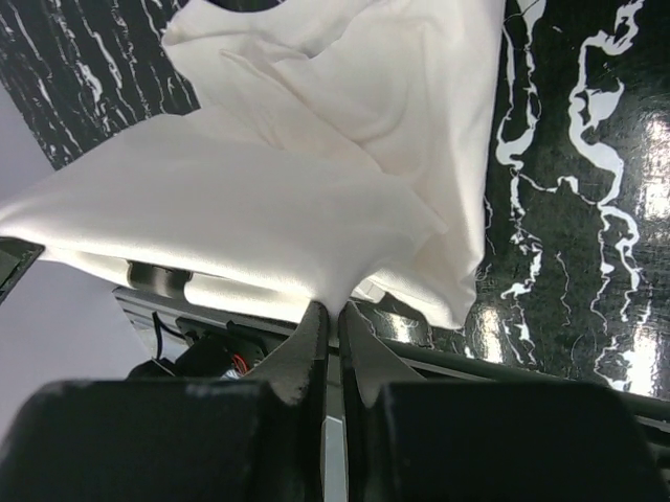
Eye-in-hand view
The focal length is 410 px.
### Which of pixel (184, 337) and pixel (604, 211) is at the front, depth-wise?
That would be pixel (604, 211).

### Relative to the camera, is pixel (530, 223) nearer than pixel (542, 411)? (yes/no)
No

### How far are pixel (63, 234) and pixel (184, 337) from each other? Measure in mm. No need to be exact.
That's roughly 512 mm.

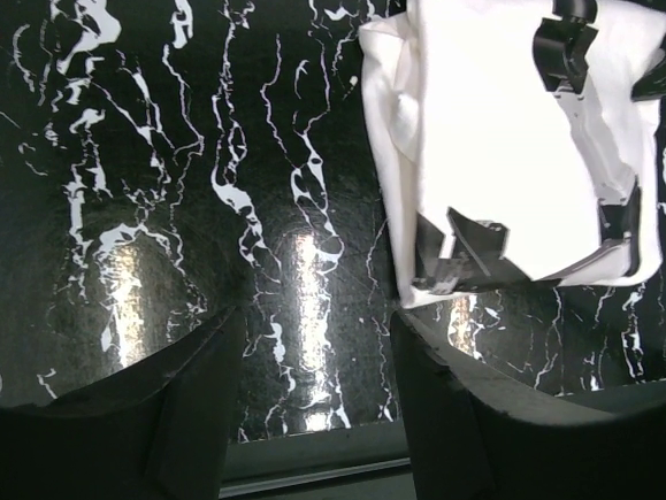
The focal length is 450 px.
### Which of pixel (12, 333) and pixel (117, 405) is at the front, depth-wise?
That would be pixel (117, 405).

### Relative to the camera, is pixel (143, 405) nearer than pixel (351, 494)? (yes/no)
Yes

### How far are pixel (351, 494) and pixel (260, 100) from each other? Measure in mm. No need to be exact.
That's roughly 298 mm.

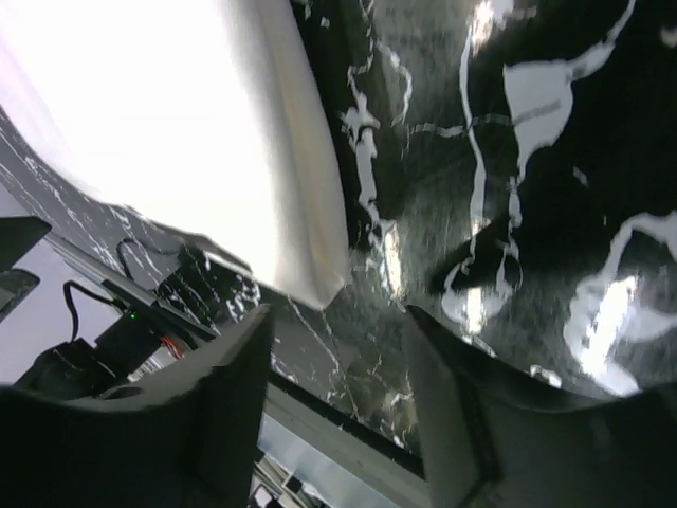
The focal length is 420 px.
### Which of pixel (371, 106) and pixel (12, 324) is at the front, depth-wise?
That would be pixel (371, 106).

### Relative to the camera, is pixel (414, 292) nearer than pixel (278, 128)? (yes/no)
No

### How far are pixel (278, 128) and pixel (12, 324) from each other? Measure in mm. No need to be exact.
That's roughly 806 mm.

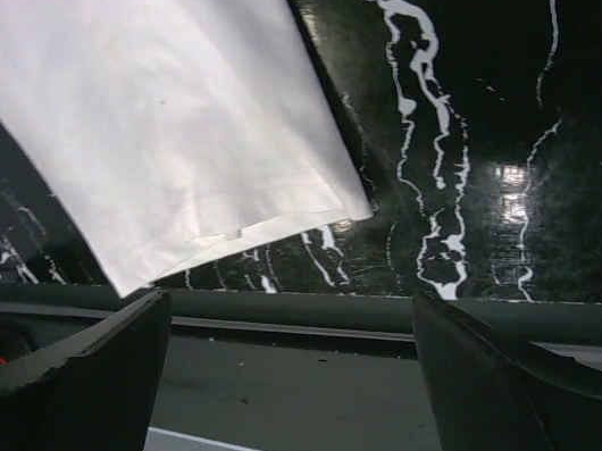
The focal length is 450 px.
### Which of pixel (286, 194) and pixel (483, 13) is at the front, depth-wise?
That would be pixel (483, 13).

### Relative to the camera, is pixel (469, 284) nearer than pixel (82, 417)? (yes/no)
No

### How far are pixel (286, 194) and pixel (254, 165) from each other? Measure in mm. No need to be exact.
That's roughly 22 mm.

